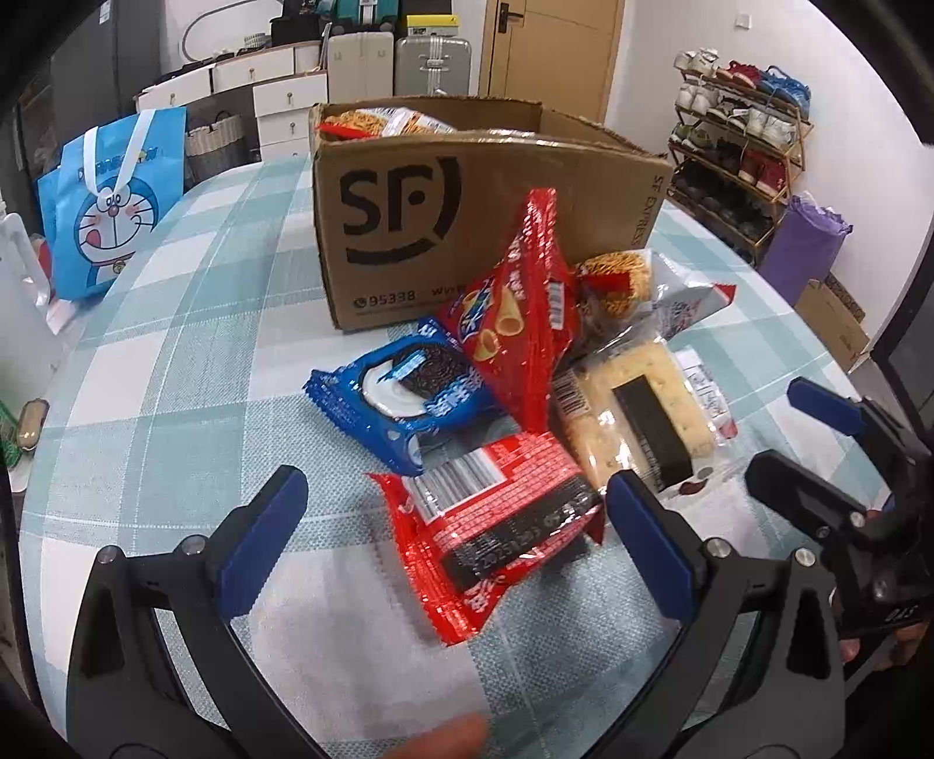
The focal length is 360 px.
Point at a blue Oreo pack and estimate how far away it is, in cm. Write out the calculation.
Location: (413, 388)
Opposite edges: (351, 435), (457, 342)
Size in the image = sqrt((457 - 351)^2 + (435 - 342)^2) = 141 px
Physical size ≈ 7.9 cm
Depth = focal length * physical size / size in the image = 360 * 7.9 / 141 = 20.2 cm
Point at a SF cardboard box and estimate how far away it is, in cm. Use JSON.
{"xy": [416, 217], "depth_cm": 20.6}
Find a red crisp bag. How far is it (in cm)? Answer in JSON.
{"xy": [484, 517], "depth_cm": 12.9}
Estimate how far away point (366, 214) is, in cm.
19.4
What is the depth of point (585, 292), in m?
0.222
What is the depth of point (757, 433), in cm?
21.8
